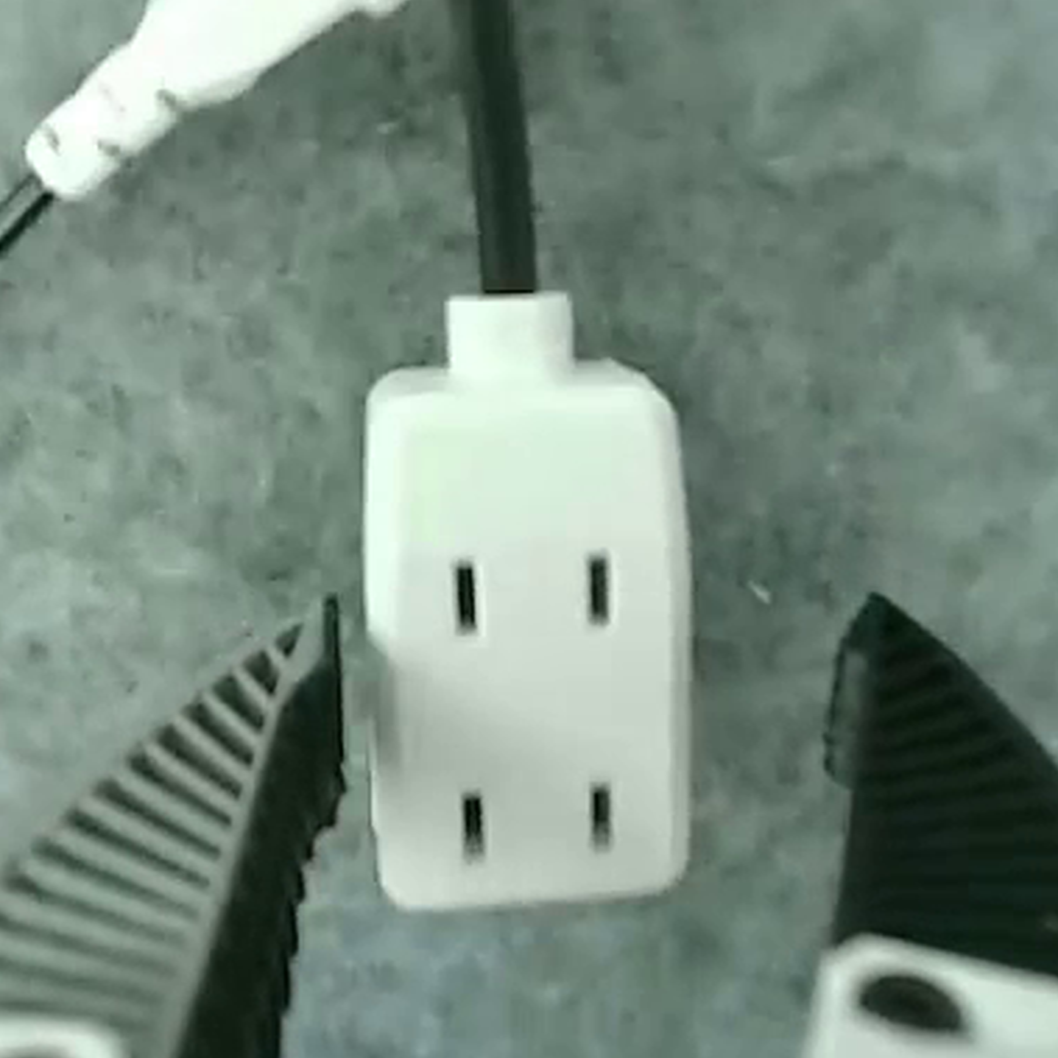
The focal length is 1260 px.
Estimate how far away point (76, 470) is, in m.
0.14
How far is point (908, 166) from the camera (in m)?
0.14
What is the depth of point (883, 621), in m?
0.12
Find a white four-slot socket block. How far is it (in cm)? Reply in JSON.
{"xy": [520, 609], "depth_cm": 12.0}
